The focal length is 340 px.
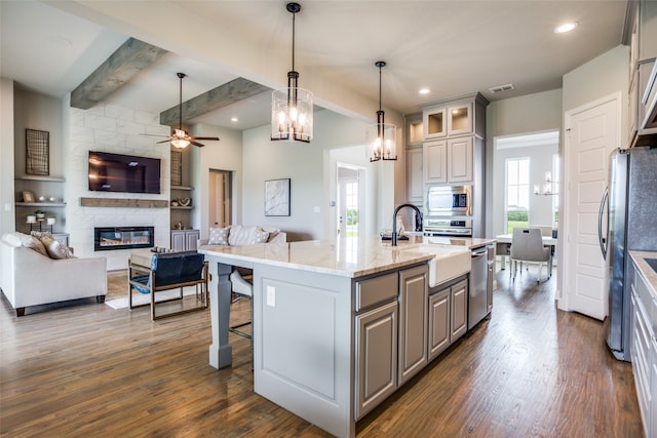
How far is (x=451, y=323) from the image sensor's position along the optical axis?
2666mm

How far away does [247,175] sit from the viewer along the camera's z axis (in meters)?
8.30

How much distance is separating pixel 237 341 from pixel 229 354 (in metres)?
0.51

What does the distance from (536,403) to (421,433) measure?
0.82m

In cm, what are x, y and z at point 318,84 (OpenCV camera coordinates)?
(-12, -172, 434)

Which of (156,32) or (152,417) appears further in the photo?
(156,32)

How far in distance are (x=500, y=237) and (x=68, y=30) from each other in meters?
7.27

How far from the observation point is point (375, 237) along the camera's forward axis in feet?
12.1

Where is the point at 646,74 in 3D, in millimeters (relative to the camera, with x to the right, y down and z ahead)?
(2277, -1037, 2439)

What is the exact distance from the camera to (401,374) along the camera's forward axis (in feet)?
6.69

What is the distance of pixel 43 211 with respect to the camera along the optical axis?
6.27 metres

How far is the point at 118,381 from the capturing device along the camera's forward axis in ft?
7.48

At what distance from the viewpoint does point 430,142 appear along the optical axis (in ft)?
17.9

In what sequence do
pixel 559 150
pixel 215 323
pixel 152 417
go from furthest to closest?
pixel 559 150 → pixel 215 323 → pixel 152 417

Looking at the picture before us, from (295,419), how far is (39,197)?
6.85 m

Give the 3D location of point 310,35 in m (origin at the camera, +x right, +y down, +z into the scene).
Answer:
(-0.18, -1.81, 3.35)

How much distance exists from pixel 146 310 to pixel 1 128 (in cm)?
416

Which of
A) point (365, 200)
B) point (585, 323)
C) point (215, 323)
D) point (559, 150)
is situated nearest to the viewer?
point (215, 323)

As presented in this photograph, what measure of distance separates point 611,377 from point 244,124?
24.3 ft

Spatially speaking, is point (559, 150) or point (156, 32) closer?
point (156, 32)

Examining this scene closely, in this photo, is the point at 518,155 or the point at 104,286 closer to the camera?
the point at 104,286

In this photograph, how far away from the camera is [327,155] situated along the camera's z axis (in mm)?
6793

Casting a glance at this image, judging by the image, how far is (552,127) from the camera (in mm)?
4875
